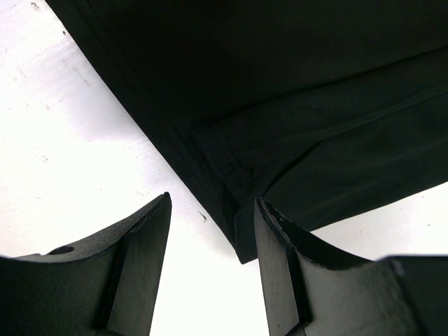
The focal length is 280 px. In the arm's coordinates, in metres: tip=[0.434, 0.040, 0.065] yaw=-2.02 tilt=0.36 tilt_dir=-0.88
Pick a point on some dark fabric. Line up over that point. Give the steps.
Dark fabric: pixel (306, 105)
Where the gripper would land: (204, 161)
Offset right in the picture ≈ 0.067 m
Offset up in the picture ≈ 0.037 m
Picture right, in the arm's axes = (cos(yaw), sin(yaw)) = (cos(-2.02), sin(-2.02)) = (-0.434, -0.901)
Picture up, in the arm's axes = (-sin(yaw), cos(yaw)) = (0.901, -0.434)
Move = offset right × picture right + offset up × picture up = 0.067 × (-0.434, -0.901) + 0.037 × (0.901, -0.434) = (0.004, -0.076) m
New position = tip + move = (0.434, 0.040) + (0.004, -0.076) = (0.438, -0.036) m
Distance to move = √(0.004² + (-0.076)²) = 0.076 m
Lined up before moving (within 0.02 m)? 0.076 ≥ 0.02, so no
